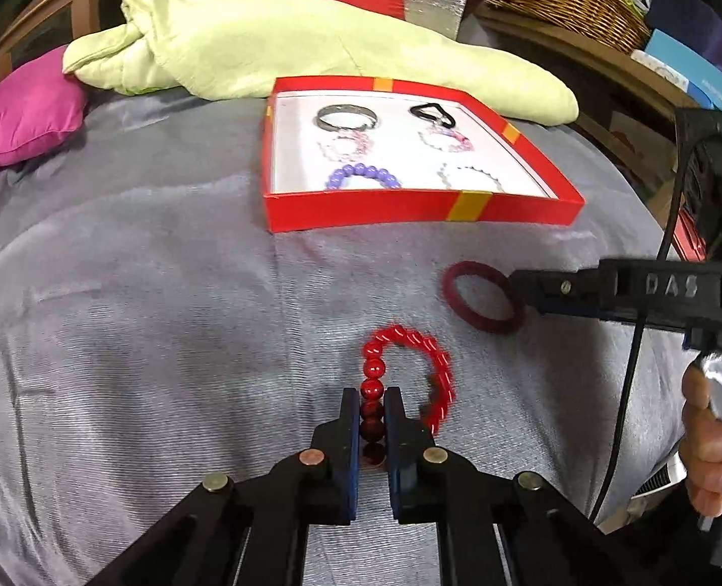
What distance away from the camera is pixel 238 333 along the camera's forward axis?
0.479ft

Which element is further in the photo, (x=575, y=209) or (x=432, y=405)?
(x=575, y=209)

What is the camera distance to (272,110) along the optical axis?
25.8 centimetres

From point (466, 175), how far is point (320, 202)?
14.3 cm

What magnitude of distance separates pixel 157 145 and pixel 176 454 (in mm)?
319

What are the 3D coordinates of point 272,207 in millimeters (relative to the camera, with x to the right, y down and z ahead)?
(-52, -51, 172)

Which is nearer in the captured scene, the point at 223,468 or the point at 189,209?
the point at 223,468

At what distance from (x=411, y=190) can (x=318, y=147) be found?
11.6cm

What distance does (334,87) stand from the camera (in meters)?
0.334

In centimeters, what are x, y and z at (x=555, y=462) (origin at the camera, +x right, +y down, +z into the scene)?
(10.4, 8.8, 12.2)

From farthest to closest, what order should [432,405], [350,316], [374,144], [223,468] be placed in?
1. [374,144]
2. [350,316]
3. [432,405]
4. [223,468]

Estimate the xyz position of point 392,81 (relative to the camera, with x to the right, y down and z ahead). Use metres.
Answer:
(0.040, -0.283, 0.341)

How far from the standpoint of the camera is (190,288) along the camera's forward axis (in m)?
0.158

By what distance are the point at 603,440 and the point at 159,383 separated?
25.4cm

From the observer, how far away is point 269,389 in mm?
132

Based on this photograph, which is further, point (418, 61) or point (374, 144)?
point (418, 61)

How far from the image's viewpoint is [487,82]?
36.1 centimetres

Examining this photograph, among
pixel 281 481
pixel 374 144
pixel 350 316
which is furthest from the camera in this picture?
pixel 374 144

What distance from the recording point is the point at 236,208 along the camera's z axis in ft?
0.669

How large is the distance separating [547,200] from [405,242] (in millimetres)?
128

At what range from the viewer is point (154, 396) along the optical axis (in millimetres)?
120

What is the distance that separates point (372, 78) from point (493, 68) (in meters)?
0.205

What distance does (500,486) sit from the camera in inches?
2.39
